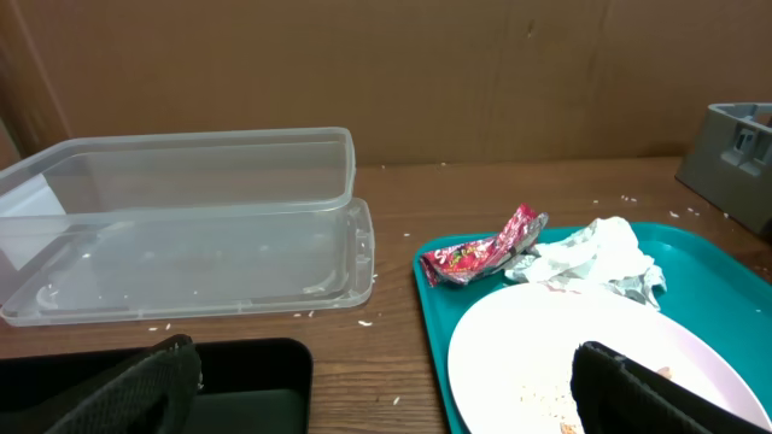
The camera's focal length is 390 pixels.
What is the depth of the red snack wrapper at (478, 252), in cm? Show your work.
True size ≈ 13.4 cm
Edge pixels: (427, 279), (546, 218)
Apparent size = sqrt((546 - 427)^2 + (279 - 218)^2) = 134 px
Depth = focal length * true size / apparent size = 390 * 13.4 / 134 = 39.0 cm
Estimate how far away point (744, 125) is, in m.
0.461
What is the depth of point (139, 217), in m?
0.278
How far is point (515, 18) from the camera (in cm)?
51.9
